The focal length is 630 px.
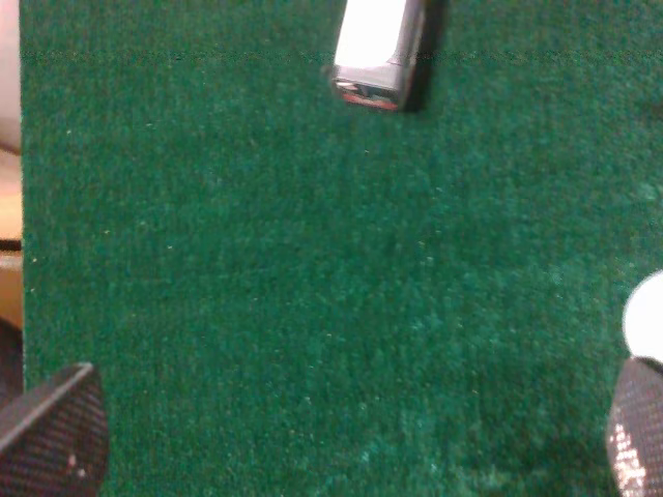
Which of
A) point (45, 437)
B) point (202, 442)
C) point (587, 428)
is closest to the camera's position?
point (45, 437)

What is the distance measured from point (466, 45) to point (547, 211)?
11.5cm

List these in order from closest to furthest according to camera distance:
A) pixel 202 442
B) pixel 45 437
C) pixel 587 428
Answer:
pixel 45 437, pixel 587 428, pixel 202 442

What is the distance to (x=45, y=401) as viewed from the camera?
0.337ft

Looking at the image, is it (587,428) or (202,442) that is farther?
(202,442)

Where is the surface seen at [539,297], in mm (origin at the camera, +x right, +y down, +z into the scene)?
(120, 27, 374)

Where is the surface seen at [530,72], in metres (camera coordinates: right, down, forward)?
(0.118, -0.110, 0.388)

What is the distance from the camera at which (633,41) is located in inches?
15.01

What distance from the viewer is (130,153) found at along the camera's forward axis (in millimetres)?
420

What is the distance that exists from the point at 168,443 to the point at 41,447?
31.7 cm

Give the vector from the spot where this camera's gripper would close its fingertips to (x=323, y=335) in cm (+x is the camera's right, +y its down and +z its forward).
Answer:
(-1.2, 2.2, 26.6)

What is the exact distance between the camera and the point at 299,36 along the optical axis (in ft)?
1.34

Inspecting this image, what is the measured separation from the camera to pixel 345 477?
38.0 cm

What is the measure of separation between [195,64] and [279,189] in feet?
0.34

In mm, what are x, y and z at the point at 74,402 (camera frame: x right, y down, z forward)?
(-45, 26, 109)

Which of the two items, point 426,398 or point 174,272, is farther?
point 174,272

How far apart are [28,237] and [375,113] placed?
24.5cm

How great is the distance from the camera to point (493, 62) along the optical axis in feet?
1.28

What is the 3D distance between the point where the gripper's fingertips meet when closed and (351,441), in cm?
27.1

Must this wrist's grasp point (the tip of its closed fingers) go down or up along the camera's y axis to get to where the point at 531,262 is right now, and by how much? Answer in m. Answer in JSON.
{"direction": "up", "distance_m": 0.024}

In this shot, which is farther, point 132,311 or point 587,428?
point 132,311

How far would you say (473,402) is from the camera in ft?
1.23

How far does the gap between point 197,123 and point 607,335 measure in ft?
0.94

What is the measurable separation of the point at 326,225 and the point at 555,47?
0.18m

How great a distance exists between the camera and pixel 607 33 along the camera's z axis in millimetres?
384

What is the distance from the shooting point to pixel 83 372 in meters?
0.11

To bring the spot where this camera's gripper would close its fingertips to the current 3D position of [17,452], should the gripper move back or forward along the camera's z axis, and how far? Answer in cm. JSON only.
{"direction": "back", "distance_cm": 3.2}
